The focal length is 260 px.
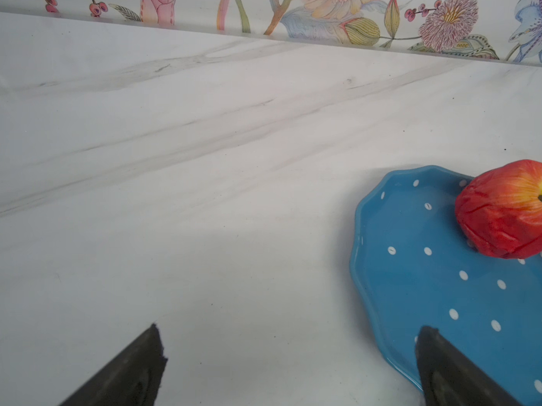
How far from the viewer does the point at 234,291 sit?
196 millimetres

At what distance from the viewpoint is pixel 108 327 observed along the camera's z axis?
180mm

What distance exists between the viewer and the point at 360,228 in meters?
0.20

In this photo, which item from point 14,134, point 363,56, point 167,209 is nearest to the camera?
point 167,209

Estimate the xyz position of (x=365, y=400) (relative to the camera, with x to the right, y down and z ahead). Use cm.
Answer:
(6.2, 12.0, 16.7)

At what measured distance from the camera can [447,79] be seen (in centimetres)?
36.1

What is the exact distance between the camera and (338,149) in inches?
10.74

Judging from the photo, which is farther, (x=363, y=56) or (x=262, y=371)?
(x=363, y=56)

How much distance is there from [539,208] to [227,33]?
42.7cm

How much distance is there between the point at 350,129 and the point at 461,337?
8.24 inches

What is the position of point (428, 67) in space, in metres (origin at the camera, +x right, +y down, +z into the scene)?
(0.240, -0.193, 0.372)

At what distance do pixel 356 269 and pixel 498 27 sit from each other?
502 mm

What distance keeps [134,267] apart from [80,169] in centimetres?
10.3

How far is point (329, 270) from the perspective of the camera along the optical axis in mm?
207

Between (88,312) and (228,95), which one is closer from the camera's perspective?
(88,312)

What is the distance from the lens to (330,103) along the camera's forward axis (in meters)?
0.31

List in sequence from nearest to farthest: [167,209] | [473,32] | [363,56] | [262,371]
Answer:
[262,371] → [167,209] → [363,56] → [473,32]

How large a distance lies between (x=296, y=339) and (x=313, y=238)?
0.242 ft

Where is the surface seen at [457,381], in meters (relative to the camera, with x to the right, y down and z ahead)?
(0.053, 0.047, 0.070)

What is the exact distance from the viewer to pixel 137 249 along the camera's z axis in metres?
0.21

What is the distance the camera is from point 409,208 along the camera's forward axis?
22.9 cm

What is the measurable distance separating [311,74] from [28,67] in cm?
31.5

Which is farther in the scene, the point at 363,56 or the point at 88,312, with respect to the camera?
the point at 363,56
